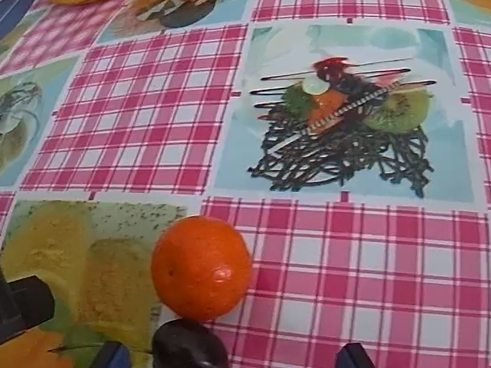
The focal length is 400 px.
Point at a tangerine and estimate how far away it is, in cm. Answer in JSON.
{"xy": [201, 258], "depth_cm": 13.0}
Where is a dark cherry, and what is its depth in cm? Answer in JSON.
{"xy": [190, 357], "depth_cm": 12.6}
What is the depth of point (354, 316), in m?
0.137
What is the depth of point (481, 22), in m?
0.176
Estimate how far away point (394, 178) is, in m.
0.154
